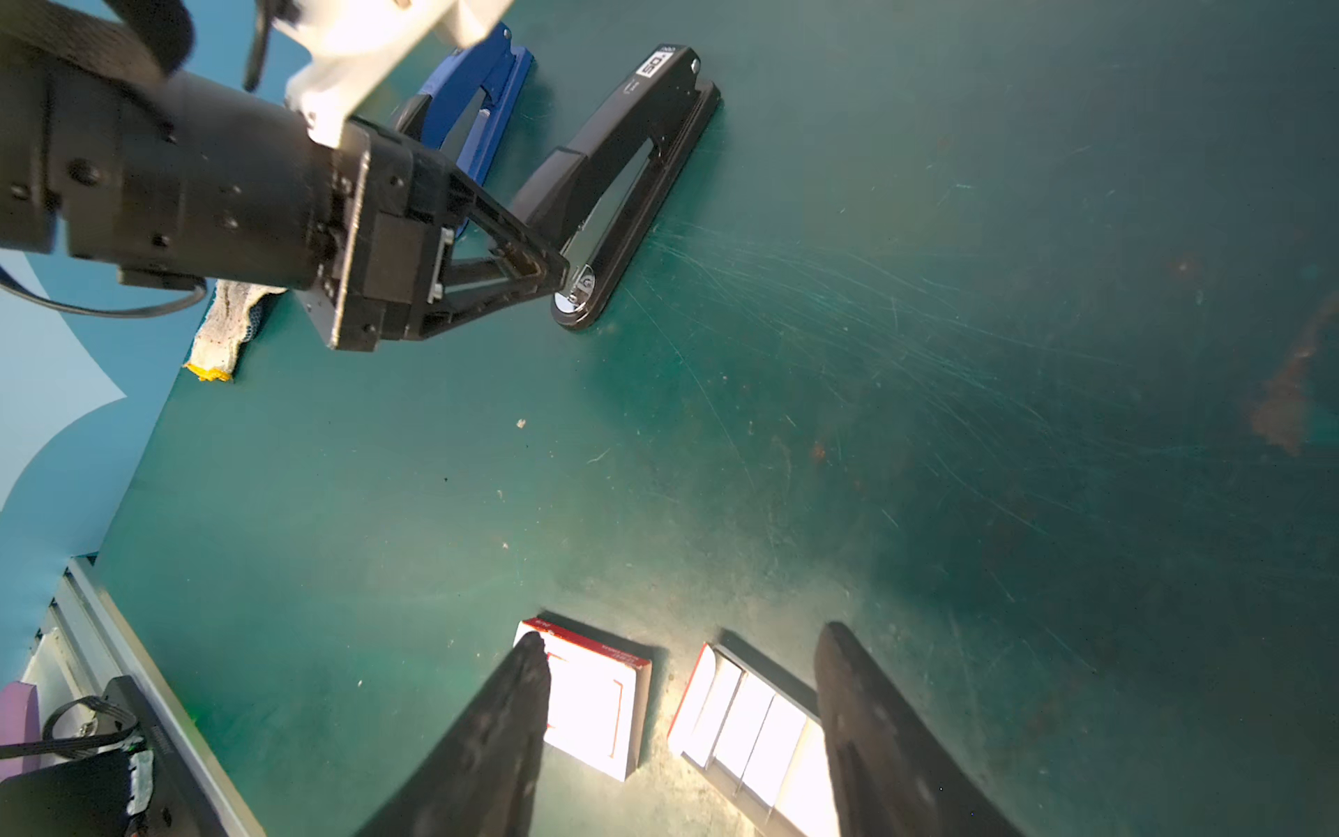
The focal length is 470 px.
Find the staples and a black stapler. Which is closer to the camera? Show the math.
Staples: at (754, 731), depth ≈ 17.7 cm
Black stapler: at (623, 152), depth ≈ 23.6 cm
Compare the depths: 17.7 < 23.6
Closer: staples
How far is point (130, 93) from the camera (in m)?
0.118
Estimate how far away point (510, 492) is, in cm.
26.3
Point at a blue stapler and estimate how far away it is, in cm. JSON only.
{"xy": [463, 98], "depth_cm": 32.6}
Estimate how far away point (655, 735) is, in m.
0.195
